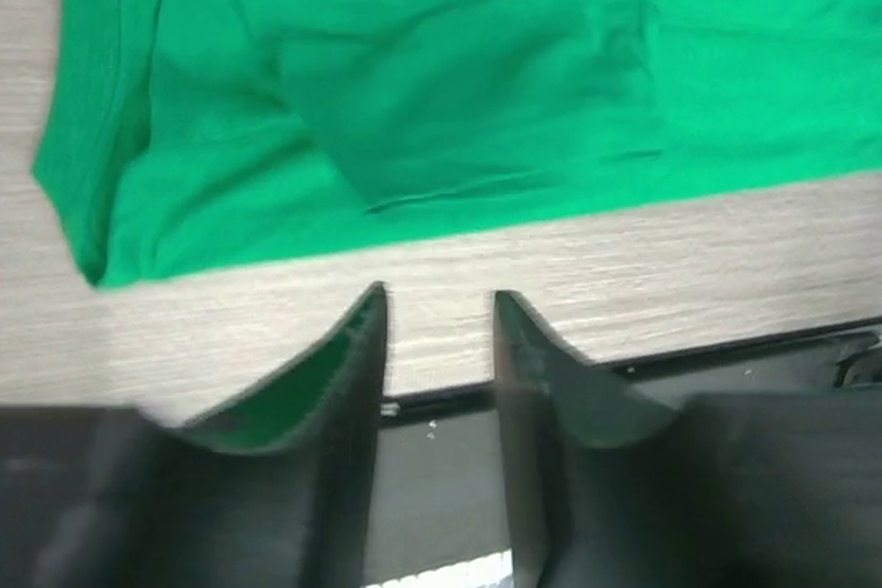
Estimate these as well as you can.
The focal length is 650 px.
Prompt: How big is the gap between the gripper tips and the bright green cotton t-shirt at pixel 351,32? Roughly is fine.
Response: 15 cm

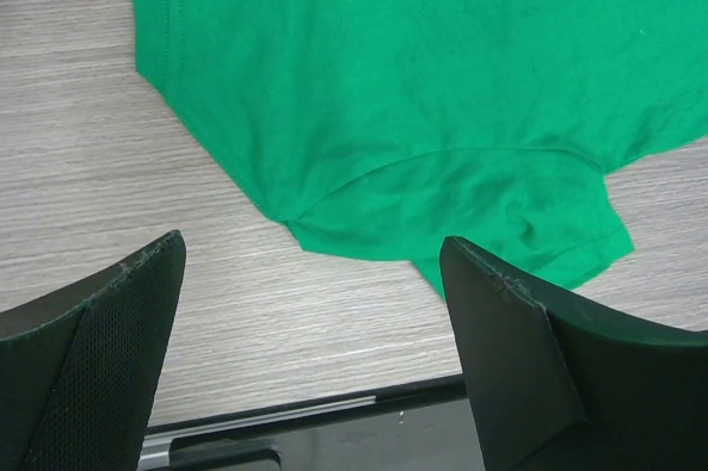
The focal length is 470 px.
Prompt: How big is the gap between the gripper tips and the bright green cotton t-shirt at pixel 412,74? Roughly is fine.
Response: 16 cm

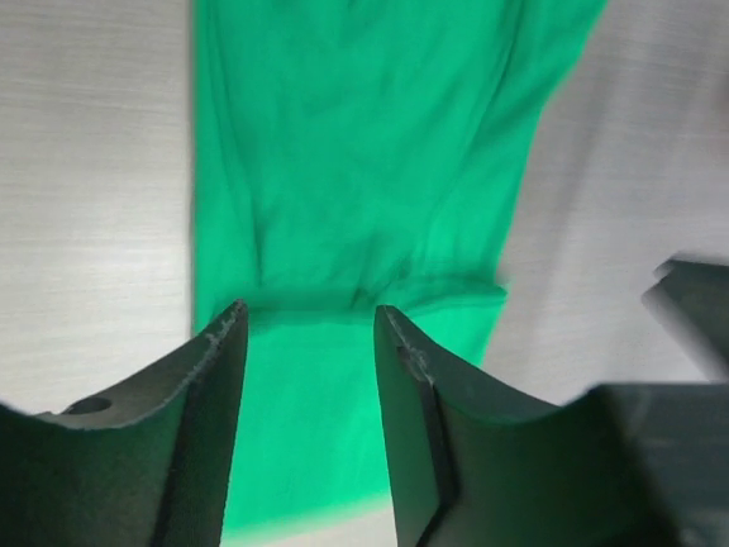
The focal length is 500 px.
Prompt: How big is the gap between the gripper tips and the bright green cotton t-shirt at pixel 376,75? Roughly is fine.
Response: 15 cm

